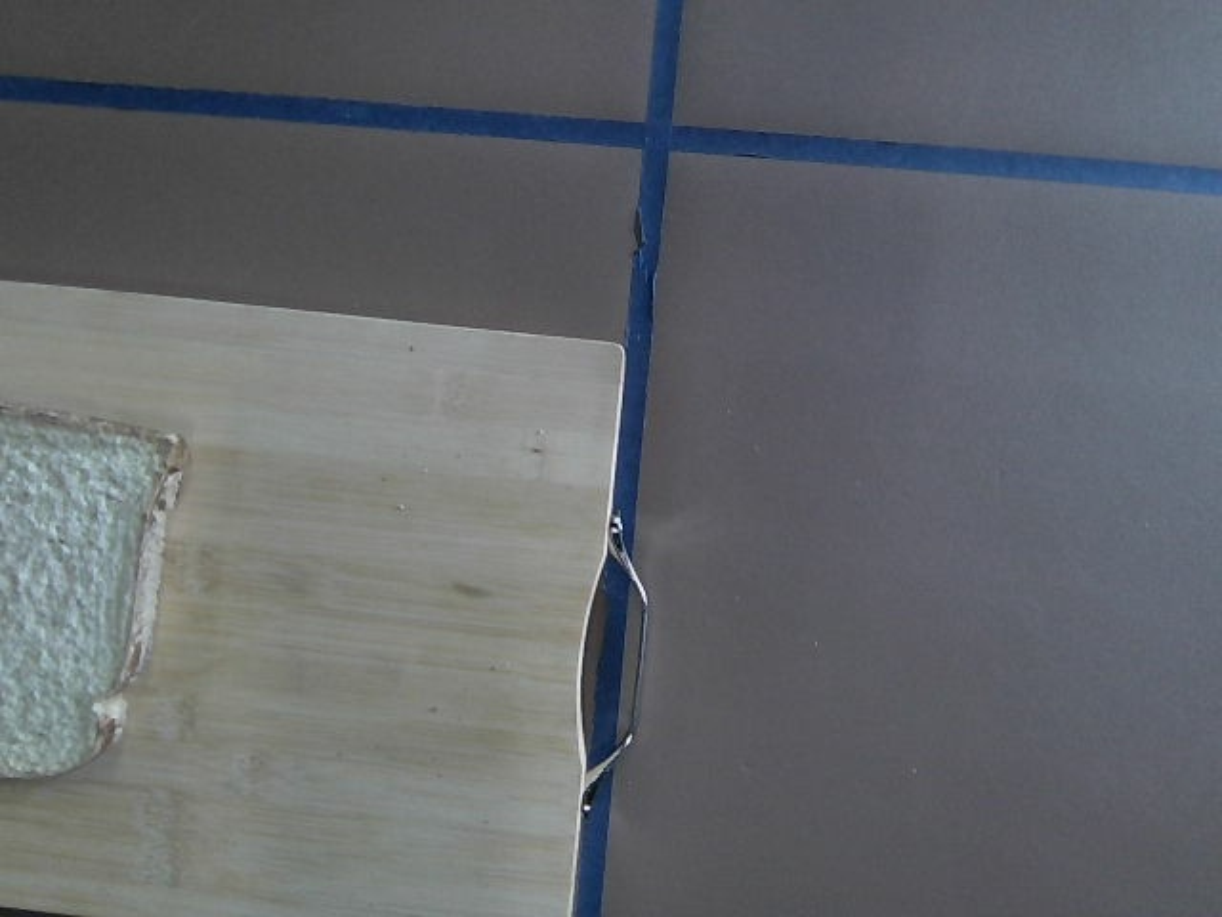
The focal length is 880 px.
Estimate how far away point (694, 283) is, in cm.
34.9
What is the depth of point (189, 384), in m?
0.34
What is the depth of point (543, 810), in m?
0.34
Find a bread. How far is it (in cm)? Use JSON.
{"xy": [86, 486], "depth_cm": 32.9}
